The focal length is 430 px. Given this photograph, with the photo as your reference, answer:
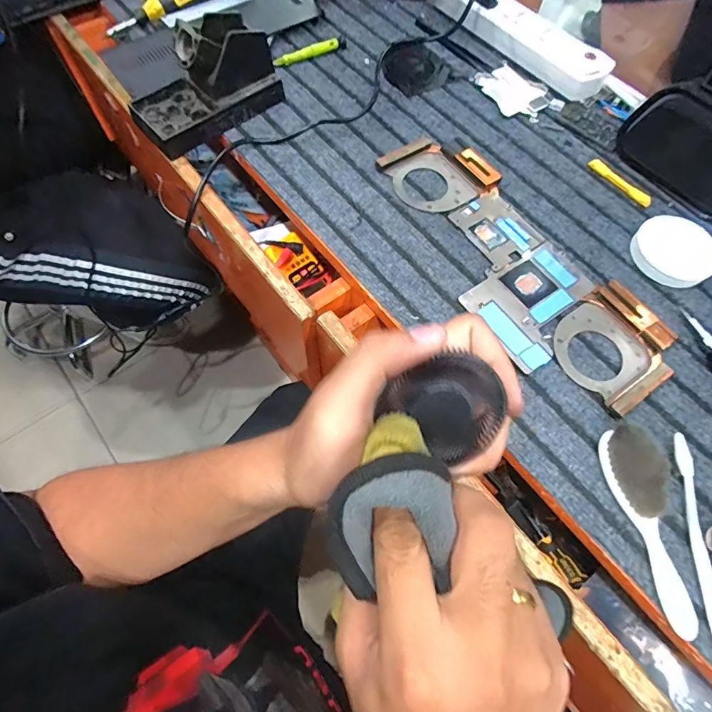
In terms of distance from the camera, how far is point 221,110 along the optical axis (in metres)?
0.483

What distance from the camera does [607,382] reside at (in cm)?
38.1

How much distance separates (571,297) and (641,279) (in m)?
0.088

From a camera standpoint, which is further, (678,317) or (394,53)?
(394,53)

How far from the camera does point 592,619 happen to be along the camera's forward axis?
1.009 ft

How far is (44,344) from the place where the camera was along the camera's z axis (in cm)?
120.2

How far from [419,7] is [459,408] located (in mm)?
673

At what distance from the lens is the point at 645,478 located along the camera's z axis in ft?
1.063

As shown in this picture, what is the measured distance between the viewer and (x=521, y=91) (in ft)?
1.763

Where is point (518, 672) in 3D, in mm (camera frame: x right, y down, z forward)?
(58, 113, 152)

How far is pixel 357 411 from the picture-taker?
7.07 inches

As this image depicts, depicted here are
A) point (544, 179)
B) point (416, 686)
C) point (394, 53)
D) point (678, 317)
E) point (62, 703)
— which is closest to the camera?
point (416, 686)

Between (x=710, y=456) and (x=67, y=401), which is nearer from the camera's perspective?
(x=710, y=456)

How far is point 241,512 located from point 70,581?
12.0 cm

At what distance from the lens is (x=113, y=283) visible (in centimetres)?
70.3

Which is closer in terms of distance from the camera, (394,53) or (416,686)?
(416,686)

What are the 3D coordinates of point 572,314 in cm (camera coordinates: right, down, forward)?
(20.6, -4.0, 40.6)

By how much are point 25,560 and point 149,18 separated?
653mm

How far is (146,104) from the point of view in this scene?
1.585 ft

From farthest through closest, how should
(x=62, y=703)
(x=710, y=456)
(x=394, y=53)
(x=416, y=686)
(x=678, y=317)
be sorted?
(x=394, y=53), (x=678, y=317), (x=710, y=456), (x=62, y=703), (x=416, y=686)

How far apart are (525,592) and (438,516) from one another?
0.053 metres

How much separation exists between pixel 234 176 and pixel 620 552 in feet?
2.312

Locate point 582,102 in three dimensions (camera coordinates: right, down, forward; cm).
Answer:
(28.2, -31.6, 53.2)
